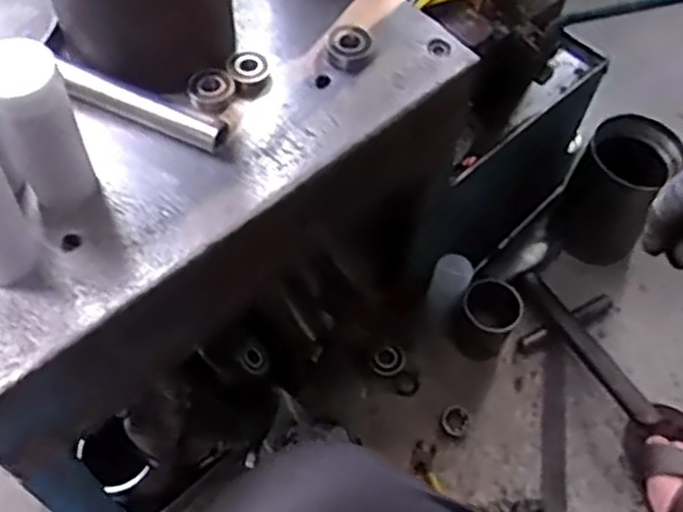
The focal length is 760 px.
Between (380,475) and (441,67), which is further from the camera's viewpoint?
(441,67)

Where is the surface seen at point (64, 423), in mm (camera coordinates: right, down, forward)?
(-192, 116, 529)

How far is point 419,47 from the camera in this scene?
61.6cm

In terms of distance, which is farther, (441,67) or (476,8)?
(476,8)

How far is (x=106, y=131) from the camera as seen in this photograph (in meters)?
0.545

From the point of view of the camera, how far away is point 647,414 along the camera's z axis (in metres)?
0.858

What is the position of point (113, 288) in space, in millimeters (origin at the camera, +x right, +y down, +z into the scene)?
(-147, 21, 491)

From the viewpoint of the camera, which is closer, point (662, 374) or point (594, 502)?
point (594, 502)

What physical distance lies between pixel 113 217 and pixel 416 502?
0.910ft

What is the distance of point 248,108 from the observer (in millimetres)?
579

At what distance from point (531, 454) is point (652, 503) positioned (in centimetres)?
14.0

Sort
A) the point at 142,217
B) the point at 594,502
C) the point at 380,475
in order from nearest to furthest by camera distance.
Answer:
the point at 380,475 < the point at 142,217 < the point at 594,502

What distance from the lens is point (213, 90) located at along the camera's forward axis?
0.570 meters

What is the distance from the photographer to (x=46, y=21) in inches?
22.71

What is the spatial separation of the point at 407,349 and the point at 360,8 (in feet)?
1.489

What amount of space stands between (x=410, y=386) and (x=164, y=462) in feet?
1.010

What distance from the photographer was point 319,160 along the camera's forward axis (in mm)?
554

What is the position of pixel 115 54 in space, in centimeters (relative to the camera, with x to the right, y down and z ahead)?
(-17.0, -15.1, 56.6)

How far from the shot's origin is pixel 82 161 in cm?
49.8

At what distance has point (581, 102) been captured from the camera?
0.881 meters

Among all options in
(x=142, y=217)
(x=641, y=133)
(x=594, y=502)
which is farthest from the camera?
(x=641, y=133)

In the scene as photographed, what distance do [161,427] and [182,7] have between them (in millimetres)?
424

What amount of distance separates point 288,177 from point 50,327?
18.8 cm
